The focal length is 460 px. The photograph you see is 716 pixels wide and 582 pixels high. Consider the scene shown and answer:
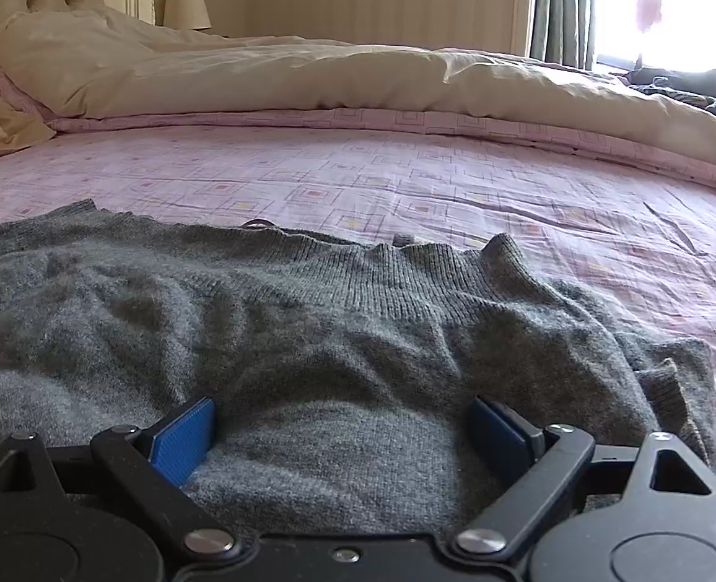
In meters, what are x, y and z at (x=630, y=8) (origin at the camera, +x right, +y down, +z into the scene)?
(1.209, -1.252, 1.494)

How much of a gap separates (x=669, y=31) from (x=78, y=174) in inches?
88.63

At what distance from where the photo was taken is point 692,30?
1.536m

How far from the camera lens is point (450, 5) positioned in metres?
1.687

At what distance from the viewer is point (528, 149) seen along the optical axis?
531mm

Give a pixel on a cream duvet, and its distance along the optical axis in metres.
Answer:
(373, 80), 0.566 metres

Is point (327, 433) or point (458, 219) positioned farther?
point (458, 219)

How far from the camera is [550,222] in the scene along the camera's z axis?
1.025 feet

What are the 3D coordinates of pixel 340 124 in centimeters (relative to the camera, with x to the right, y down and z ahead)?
(-2.2, -22.0, 58.4)

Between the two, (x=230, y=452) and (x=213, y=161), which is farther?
(x=213, y=161)

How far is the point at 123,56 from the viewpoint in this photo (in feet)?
2.441

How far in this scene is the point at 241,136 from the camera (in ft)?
1.786

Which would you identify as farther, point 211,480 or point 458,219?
point 458,219

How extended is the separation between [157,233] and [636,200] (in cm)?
41.4

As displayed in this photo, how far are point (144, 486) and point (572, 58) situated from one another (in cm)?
237.7

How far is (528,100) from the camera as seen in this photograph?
1.772 ft

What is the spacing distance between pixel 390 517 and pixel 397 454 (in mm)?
21

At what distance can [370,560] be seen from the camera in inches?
2.10
